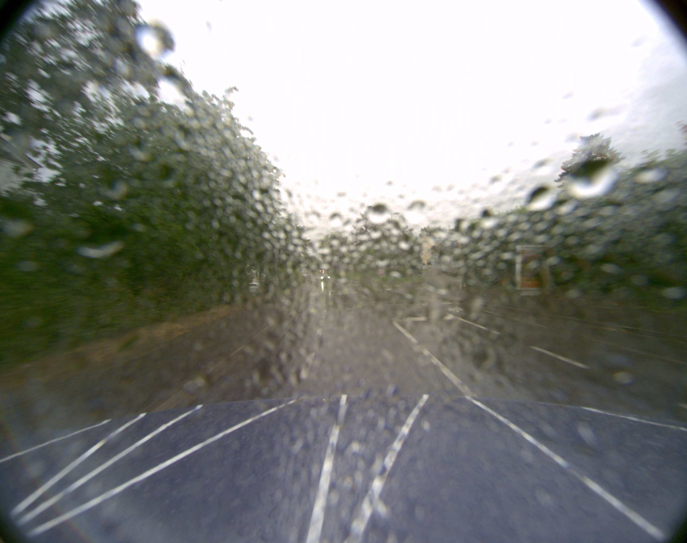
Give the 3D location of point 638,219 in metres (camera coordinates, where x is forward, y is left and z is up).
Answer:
(6.87, -8.37, 1.56)

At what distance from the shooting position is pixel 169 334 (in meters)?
5.67

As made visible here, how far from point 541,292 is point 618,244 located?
322cm

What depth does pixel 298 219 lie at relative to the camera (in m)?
50.4

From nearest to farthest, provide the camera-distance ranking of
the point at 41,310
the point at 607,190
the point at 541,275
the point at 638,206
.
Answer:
1. the point at 41,310
2. the point at 638,206
3. the point at 607,190
4. the point at 541,275

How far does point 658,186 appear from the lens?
20.2 ft

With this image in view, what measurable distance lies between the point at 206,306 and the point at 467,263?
14.7m

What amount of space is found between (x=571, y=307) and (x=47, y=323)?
40.7 feet

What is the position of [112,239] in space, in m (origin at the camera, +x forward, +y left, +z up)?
(5.21, 5.02, 0.76)

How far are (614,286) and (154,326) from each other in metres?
13.5

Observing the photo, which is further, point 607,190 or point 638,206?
point 607,190

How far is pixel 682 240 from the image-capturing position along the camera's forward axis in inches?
241

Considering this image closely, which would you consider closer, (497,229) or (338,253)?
(497,229)

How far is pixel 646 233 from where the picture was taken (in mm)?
6714

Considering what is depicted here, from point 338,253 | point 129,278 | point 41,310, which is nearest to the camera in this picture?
point 41,310

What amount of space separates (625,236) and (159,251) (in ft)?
42.5

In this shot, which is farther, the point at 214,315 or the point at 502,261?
the point at 502,261

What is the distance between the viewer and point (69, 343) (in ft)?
12.4

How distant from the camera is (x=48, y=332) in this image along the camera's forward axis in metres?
3.67

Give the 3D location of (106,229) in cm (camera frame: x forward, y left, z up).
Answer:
(549, 543, 102)

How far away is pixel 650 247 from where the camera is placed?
22.1 feet

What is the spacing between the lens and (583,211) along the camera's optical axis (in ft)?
27.0

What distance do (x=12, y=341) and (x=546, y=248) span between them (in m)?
14.7
